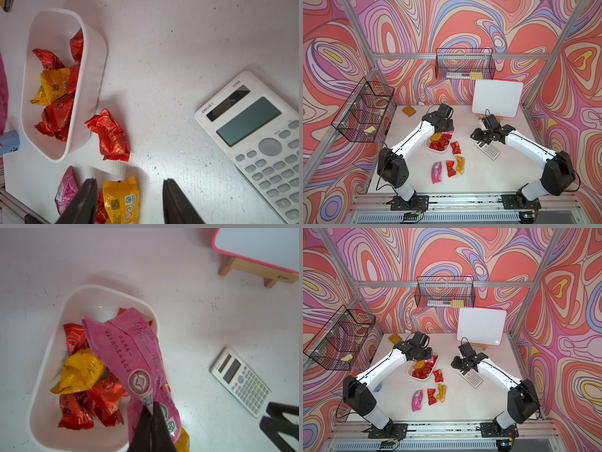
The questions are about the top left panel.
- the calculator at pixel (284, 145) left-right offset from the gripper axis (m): right 0.155
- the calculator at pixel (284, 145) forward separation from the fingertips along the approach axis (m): 0.057
